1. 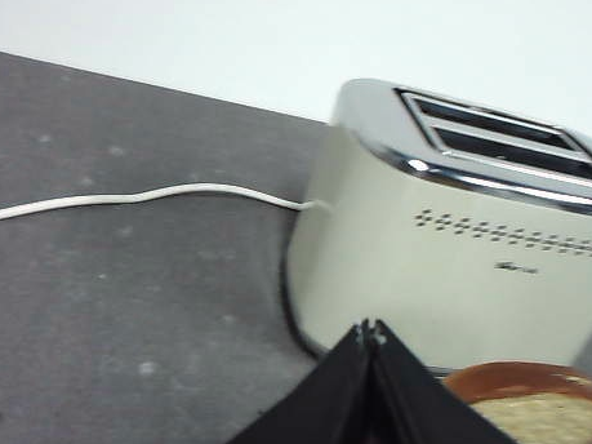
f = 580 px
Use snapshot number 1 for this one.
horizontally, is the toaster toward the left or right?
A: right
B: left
A: right
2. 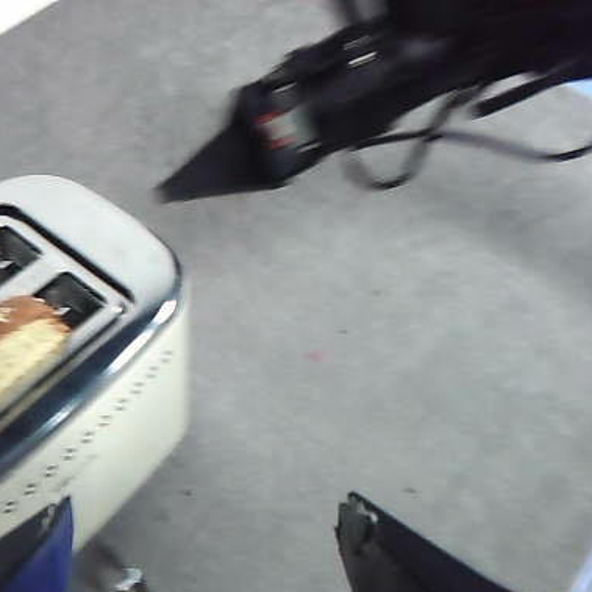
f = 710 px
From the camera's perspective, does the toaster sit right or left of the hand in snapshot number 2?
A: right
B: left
B: left
